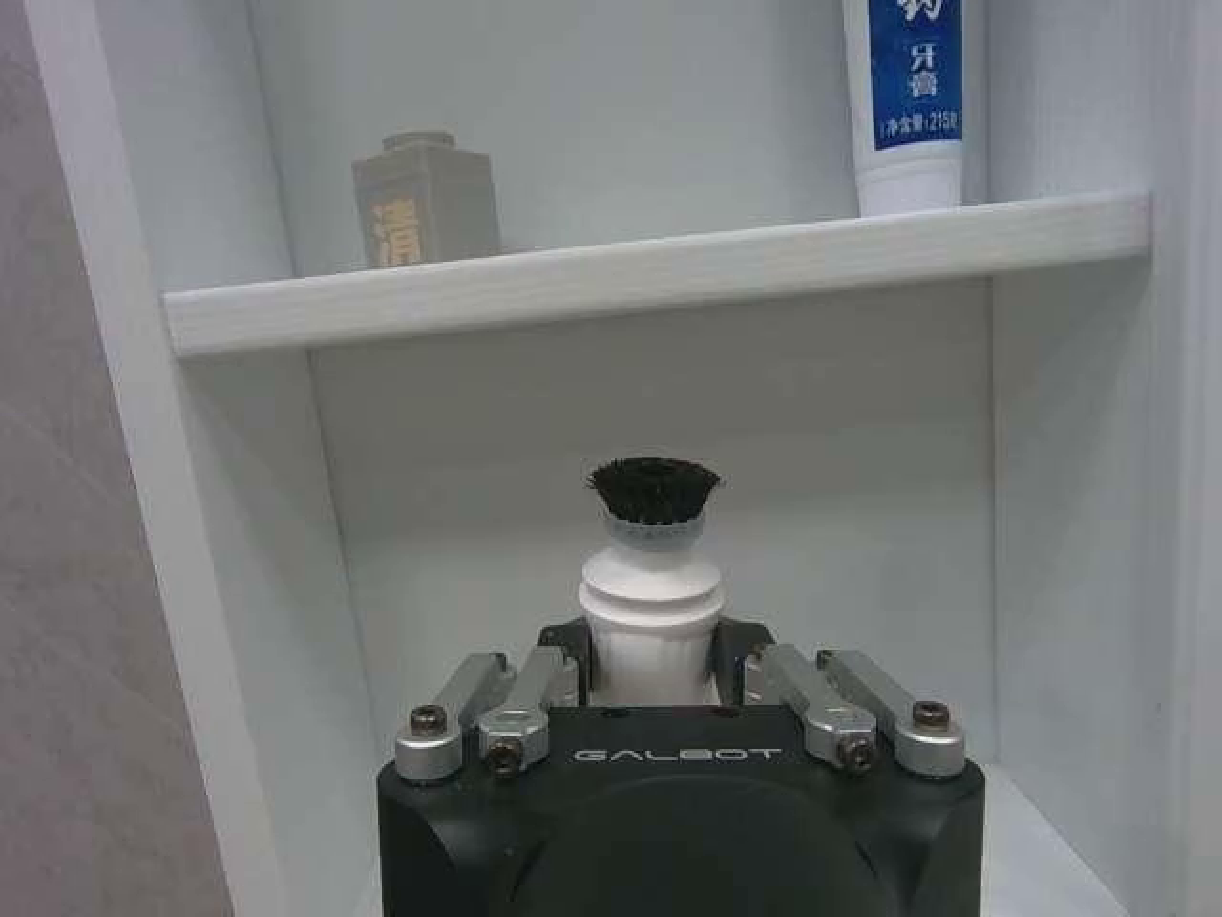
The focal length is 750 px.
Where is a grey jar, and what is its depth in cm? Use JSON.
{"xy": [424, 197], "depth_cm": 22.6}
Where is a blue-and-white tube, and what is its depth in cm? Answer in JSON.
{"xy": [911, 98], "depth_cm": 22.7}
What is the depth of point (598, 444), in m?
0.290
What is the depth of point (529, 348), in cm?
28.4
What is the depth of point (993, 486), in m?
0.293
